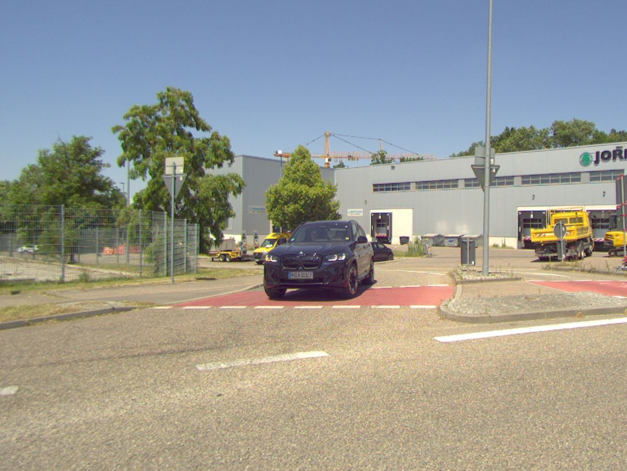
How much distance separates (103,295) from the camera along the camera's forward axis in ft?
32.1

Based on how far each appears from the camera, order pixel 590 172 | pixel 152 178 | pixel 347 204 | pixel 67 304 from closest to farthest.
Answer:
pixel 67 304 < pixel 152 178 < pixel 590 172 < pixel 347 204

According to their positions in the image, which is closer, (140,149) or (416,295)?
(416,295)

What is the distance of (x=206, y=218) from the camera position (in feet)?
83.2

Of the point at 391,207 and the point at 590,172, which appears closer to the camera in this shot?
the point at 590,172

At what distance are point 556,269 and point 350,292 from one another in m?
8.29

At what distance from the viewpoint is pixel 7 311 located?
7.40 metres

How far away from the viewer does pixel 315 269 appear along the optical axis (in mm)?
9457

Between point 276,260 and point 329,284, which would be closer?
point 276,260

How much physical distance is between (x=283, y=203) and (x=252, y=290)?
26.9 meters

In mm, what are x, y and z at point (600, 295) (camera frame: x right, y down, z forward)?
(5097, 1022, 8037)

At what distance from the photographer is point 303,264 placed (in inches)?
382

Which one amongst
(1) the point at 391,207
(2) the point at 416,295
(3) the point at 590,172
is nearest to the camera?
(2) the point at 416,295

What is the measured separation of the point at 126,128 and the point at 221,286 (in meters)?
16.0

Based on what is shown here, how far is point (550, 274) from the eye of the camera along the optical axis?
41.3 ft

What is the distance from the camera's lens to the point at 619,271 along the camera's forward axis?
1361 cm

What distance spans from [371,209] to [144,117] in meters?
47.6

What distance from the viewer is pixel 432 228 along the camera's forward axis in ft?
207

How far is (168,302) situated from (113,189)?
30.0 metres

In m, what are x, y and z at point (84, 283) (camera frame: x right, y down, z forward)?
(-5.59, 1.11, 12.25)

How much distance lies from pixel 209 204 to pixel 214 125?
4.18 m

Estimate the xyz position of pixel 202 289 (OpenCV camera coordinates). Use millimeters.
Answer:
(-2566, 1202, 11418)

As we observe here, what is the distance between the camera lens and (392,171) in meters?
67.6
